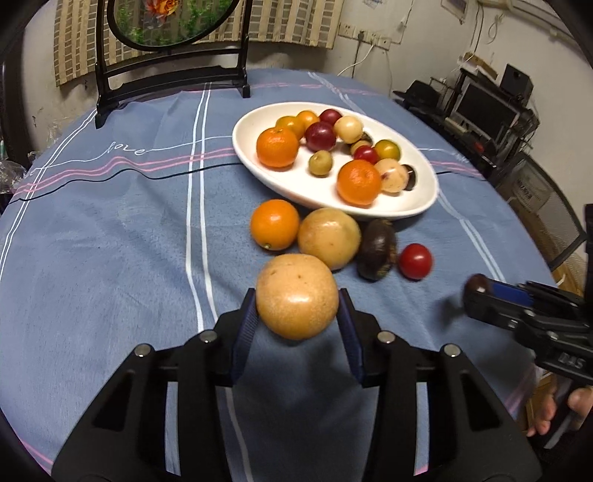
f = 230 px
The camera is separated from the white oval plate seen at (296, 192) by 6.9 in.
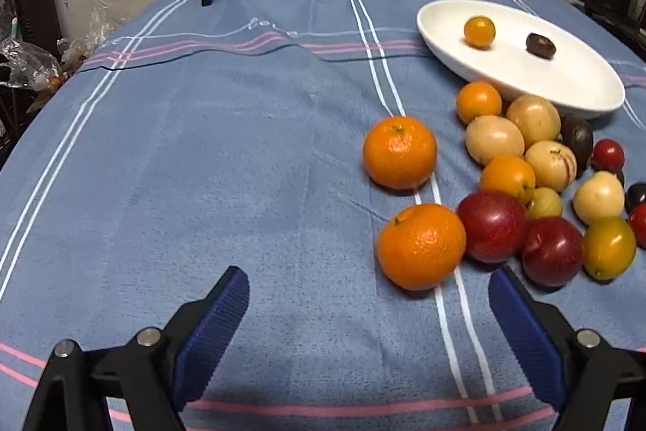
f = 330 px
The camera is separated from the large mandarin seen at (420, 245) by 5.7 in.
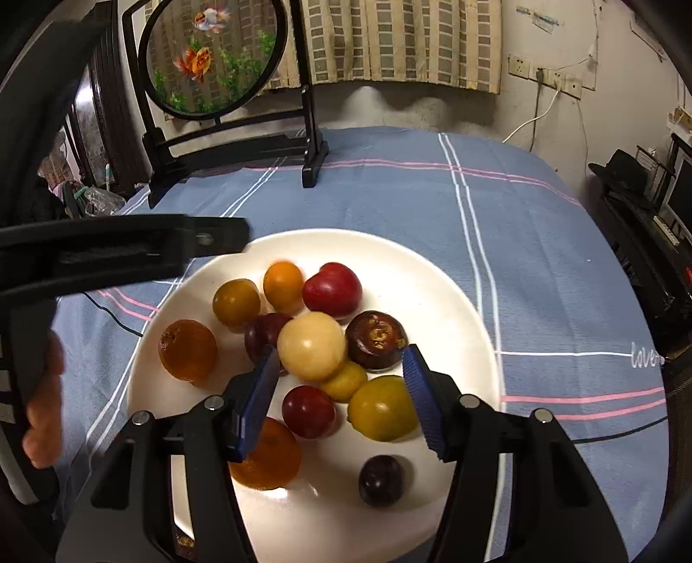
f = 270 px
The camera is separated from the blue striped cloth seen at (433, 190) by 12.2 in.
